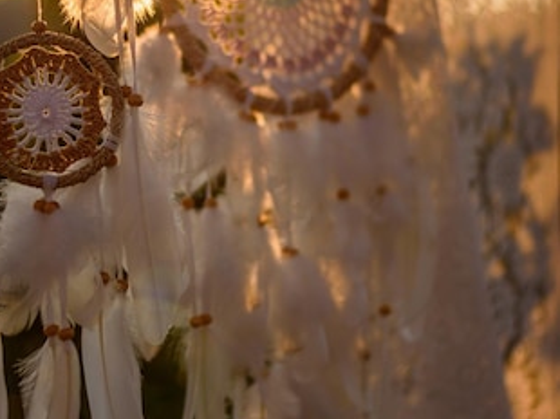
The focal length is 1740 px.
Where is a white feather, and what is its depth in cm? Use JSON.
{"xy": [145, 233], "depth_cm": 104.8}
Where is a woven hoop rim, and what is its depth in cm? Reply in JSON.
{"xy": [176, 6], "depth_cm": 111.8}
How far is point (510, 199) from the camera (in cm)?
120.0
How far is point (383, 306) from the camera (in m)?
1.154
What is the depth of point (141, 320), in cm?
105.6
